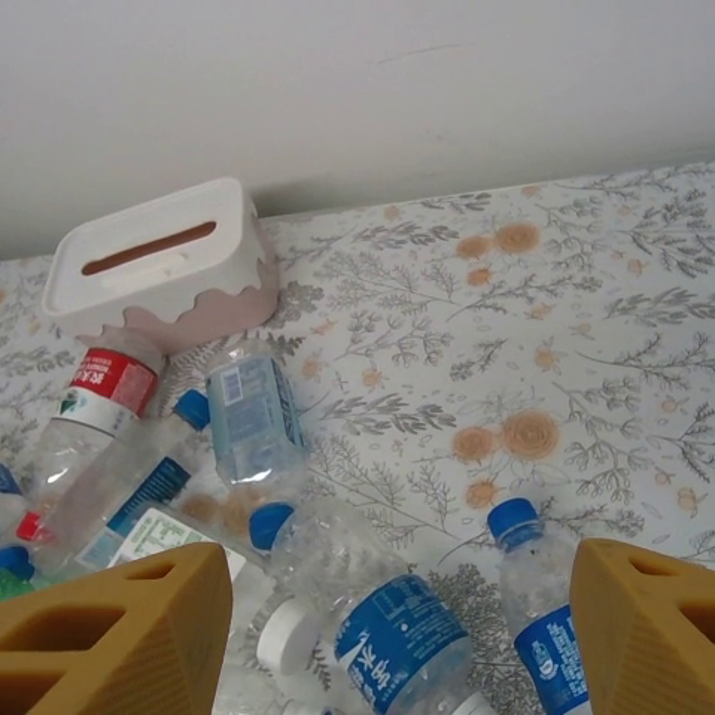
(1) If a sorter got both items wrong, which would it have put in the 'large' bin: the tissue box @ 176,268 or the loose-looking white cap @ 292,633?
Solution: the loose-looking white cap
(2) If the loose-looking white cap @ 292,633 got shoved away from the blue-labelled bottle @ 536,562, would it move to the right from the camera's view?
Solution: no
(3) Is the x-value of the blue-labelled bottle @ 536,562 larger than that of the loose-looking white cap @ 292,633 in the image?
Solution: yes
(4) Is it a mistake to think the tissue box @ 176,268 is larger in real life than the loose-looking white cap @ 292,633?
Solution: no
